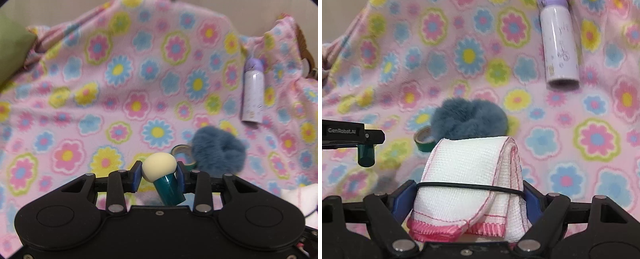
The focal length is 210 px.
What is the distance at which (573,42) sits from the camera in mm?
347

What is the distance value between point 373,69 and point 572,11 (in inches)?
18.38

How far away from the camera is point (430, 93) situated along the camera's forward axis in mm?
443

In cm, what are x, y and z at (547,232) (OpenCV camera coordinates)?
(2.3, 3.4, 6.3)

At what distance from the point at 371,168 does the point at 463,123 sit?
6.72 inches

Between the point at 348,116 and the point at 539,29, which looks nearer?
the point at 539,29

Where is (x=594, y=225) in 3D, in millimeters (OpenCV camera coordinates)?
(41, 34, 63)

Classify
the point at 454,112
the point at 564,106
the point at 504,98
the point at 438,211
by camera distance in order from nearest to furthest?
1. the point at 438,211
2. the point at 454,112
3. the point at 564,106
4. the point at 504,98

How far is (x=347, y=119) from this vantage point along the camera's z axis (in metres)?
0.430

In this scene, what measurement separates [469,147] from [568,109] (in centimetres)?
24.8

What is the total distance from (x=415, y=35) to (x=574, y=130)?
365 mm

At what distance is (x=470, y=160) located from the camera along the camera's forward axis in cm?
12.3

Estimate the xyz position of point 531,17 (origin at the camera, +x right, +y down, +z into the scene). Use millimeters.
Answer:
(105, -225, 386)

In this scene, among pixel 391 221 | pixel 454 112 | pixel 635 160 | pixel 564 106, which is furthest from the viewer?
pixel 564 106

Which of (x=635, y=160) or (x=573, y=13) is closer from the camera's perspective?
(x=635, y=160)

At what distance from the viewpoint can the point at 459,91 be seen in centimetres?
43.1

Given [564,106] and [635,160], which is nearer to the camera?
[635,160]

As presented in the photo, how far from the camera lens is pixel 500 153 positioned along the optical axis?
4.83 inches

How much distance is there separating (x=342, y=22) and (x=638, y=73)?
0.692m

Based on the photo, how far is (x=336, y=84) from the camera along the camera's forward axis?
0.491 metres

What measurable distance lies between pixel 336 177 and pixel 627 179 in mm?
436

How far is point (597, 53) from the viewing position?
0.333m

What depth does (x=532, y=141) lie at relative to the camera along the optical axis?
0.290 meters
